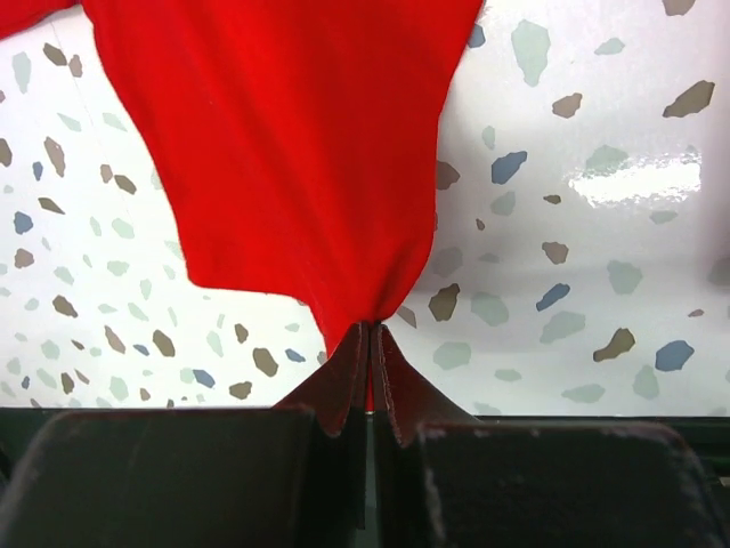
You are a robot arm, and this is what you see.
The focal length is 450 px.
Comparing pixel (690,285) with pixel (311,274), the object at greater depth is pixel (311,274).
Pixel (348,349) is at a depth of 11.7 centimeters.
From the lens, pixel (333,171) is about 18.1 centimeters away.
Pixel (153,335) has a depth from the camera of 27.3 centimeters.
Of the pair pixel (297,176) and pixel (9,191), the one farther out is pixel (9,191).
